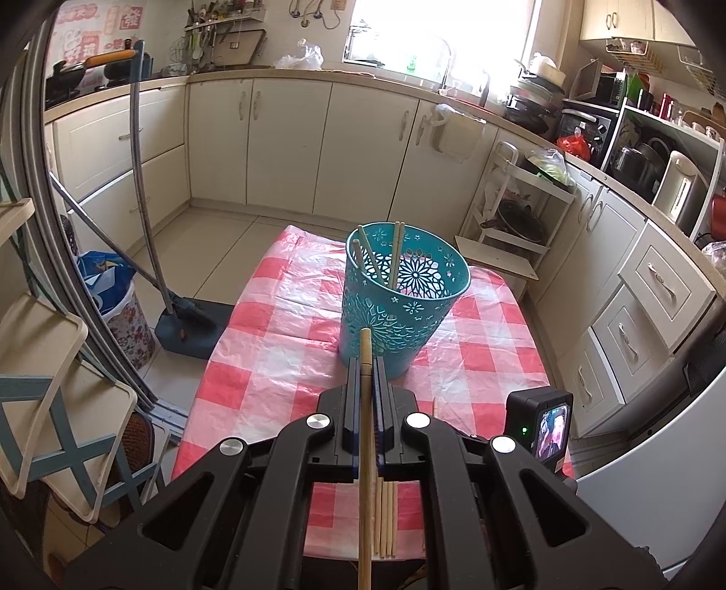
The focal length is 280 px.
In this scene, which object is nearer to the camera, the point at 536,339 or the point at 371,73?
the point at 536,339

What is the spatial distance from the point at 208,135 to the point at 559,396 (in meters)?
1.600

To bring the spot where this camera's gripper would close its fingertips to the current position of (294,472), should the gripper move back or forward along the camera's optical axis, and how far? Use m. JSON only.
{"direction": "back", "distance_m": 0.072}

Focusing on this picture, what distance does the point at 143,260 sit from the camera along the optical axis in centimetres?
104.1

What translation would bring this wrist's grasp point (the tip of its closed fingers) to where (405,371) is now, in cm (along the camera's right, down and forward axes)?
(6.1, 7.1, 24.5)

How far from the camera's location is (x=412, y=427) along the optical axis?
0.252 feet

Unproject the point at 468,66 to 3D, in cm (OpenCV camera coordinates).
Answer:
(65.8, -140.1, 118.0)

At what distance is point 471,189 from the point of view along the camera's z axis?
116.3 cm

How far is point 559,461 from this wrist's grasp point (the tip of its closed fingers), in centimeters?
18.5

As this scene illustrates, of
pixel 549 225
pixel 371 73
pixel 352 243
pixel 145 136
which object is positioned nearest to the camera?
pixel 352 243

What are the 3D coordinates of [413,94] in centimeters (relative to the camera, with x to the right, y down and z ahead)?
(21.7, -83.2, 92.9)

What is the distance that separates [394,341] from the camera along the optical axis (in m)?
0.288

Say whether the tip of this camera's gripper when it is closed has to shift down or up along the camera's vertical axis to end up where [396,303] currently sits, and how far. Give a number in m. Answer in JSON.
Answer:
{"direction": "up", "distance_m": 0.027}

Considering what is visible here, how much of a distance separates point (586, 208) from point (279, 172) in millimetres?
1425

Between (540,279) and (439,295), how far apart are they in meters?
1.152

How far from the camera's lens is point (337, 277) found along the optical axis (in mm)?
491

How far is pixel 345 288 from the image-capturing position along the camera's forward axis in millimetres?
293

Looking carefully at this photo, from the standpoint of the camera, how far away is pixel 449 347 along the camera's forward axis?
16.63 inches

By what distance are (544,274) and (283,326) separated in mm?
1267

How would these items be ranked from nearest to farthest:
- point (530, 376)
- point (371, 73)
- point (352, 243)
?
point (352, 243) → point (530, 376) → point (371, 73)

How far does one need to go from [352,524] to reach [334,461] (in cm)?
22.6

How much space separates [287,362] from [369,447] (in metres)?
0.262

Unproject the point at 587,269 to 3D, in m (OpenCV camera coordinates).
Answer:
(0.917, -0.102, 0.856)

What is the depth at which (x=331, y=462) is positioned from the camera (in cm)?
6.8

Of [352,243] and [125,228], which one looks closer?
[352,243]

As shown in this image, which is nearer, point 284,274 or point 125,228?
point 284,274

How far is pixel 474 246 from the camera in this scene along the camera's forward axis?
3.659 feet
